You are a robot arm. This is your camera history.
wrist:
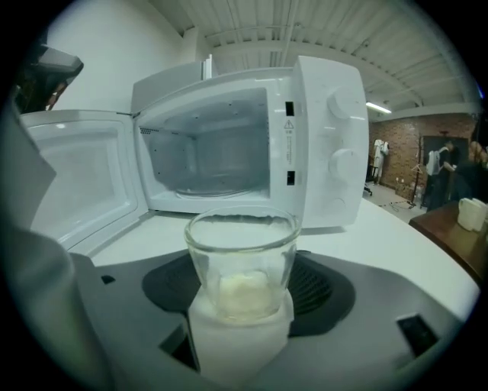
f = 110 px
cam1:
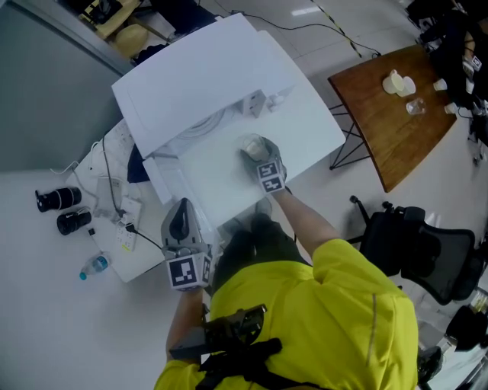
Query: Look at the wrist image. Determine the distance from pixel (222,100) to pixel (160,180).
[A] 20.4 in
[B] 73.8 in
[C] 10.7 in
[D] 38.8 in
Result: [C]
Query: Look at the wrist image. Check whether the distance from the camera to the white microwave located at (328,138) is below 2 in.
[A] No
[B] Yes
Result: [A]
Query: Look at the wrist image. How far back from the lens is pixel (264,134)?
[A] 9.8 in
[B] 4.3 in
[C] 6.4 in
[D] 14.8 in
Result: [D]
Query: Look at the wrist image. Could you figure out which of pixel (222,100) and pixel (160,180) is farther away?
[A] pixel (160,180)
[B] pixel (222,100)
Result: [A]
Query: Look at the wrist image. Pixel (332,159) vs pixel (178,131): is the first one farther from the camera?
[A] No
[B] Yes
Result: [A]
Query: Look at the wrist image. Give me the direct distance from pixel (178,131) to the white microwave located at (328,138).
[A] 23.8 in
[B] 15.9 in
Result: [B]
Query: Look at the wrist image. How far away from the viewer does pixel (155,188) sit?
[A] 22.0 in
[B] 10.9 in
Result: [B]
